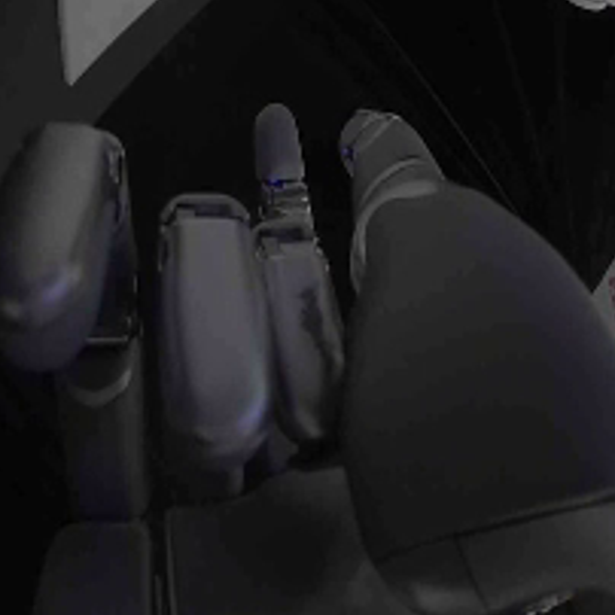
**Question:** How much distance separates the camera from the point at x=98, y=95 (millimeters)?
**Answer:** 301

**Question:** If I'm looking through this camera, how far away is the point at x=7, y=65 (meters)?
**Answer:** 0.159

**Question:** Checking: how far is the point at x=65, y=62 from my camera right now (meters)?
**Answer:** 0.201

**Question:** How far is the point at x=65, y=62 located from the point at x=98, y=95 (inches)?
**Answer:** 4.3

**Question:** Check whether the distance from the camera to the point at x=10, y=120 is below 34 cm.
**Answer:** Yes

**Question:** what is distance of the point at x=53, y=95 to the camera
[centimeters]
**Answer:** 22.5

